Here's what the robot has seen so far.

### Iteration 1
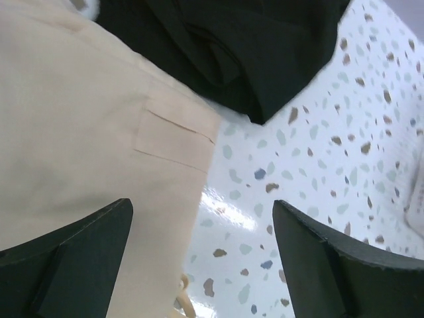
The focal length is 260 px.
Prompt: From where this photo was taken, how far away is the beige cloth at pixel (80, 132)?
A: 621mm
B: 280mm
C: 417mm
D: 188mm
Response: D

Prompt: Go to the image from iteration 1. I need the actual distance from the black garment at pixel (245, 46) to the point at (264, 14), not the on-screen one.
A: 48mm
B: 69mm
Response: B


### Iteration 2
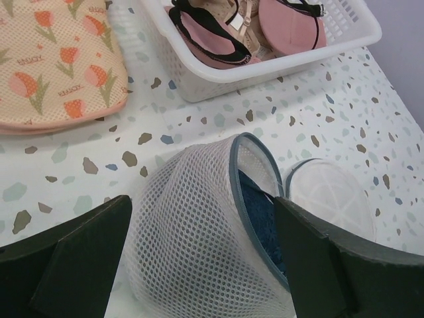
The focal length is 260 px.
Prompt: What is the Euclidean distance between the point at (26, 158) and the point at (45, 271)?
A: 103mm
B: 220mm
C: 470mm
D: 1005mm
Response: B


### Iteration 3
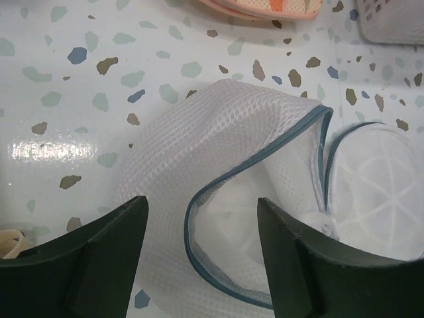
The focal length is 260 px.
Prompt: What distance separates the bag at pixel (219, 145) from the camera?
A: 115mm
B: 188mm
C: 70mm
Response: B

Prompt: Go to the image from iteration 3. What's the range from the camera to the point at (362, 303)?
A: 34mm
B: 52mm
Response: B

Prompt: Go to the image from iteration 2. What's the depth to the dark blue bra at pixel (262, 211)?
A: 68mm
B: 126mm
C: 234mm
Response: C

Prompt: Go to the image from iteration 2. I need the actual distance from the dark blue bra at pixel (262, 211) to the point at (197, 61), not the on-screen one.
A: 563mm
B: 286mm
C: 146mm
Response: C

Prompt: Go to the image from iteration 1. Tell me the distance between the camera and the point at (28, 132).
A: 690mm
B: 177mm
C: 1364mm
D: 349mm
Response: B

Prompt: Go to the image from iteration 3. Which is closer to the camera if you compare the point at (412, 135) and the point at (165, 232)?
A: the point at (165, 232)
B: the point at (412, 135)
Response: A

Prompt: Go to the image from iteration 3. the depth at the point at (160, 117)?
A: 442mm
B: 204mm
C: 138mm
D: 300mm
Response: B

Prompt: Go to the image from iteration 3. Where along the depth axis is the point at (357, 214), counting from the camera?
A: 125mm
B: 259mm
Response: B

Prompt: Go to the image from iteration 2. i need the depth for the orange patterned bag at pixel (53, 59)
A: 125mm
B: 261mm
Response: B

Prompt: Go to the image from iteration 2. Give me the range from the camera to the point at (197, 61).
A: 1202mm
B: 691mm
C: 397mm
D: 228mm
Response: D

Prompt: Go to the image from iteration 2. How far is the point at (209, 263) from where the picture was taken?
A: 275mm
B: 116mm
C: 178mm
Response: C

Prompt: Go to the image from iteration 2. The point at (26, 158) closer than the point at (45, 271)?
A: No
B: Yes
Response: A

